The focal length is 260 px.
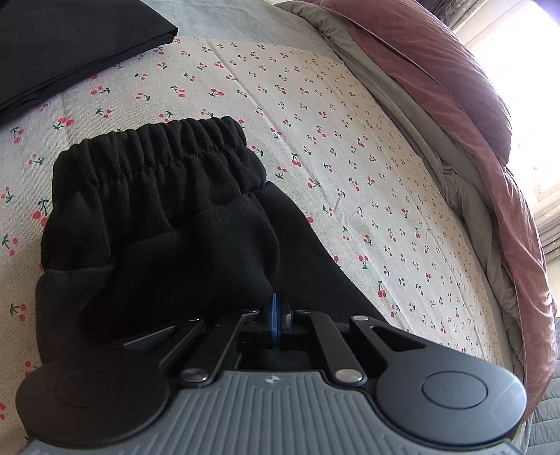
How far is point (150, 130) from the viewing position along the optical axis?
114 millimetres

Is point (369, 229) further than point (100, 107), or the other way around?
point (369, 229)

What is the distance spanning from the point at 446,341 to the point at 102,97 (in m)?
0.47

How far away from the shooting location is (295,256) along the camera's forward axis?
0.516 ft

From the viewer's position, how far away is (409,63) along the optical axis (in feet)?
1.56

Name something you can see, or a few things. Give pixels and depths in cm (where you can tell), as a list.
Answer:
- pink duvet (455, 116): 44.8 cm
- cherry-print sheet (350, 147): 31.8 cm
- folded black garment (70, 46)

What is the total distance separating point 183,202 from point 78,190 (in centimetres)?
5.2

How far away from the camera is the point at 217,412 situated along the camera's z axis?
0.05 metres

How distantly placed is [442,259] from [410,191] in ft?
0.39

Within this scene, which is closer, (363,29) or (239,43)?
(239,43)

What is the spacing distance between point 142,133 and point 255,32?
373 mm

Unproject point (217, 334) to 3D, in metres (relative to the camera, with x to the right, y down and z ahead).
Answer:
(-0.018, 0.031, 0.081)

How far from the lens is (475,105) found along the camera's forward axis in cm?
42.5

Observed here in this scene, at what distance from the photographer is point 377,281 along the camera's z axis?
240 mm

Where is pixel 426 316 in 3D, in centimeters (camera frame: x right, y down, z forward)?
(18.9, 9.4, 27.1)

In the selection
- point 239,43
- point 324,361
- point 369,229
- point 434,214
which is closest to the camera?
point 324,361

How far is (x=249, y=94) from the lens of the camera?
255mm

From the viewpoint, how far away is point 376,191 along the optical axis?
0.31 metres
